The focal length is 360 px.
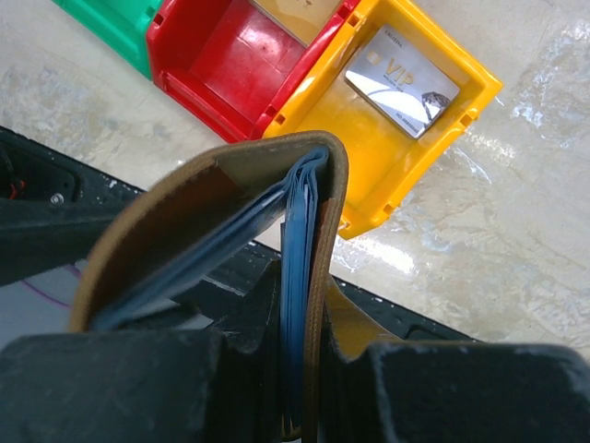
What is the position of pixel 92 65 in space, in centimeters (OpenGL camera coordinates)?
(-22.0, 16.9, -37.6)

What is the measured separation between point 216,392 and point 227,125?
31.7 cm

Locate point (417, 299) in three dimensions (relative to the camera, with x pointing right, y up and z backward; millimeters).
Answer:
(125, -79, -395)

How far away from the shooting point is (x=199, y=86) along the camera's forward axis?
0.35 metres

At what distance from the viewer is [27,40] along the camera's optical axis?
1.241 feet

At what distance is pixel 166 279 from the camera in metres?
0.10

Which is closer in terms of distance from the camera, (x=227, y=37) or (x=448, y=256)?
(x=227, y=37)

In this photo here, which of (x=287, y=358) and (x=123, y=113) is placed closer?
(x=287, y=358)

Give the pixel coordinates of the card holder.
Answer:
(184, 212)

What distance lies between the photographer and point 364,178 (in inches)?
14.38

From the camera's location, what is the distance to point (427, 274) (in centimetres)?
38.6

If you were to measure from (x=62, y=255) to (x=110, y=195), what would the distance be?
33.4cm

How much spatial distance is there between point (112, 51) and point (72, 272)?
0.864 feet

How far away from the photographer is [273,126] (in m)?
0.29

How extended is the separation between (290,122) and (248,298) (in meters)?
0.23

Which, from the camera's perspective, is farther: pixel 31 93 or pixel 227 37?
pixel 31 93

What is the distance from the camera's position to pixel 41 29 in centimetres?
37.3

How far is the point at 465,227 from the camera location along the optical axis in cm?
36.6
